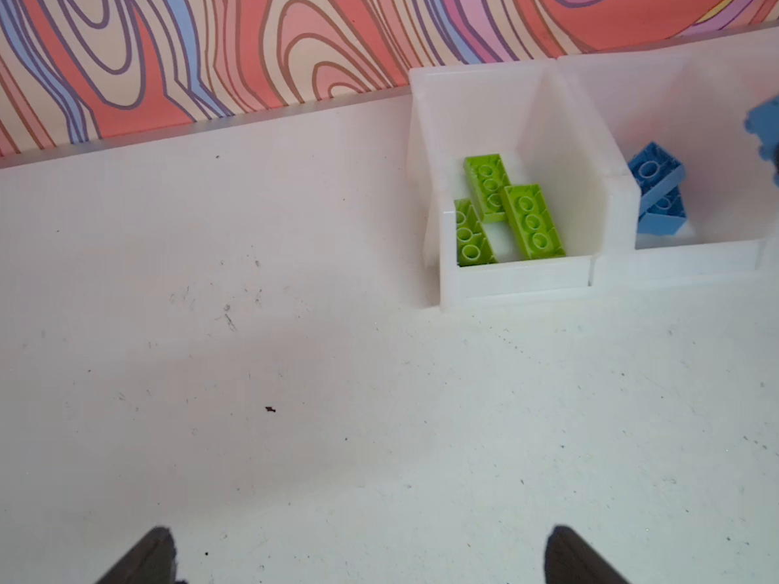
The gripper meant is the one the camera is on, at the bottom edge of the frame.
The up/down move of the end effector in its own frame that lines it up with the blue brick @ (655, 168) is 2.3 centimetres up.
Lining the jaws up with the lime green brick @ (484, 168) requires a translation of 11.5 centimetres right and 1.3 centimetres up.
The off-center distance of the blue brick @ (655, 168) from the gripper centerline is 23.3 centimetres right.
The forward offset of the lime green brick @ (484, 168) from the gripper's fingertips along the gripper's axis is 33.7 centimetres.
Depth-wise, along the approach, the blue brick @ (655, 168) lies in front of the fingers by 28.5 centimetres.
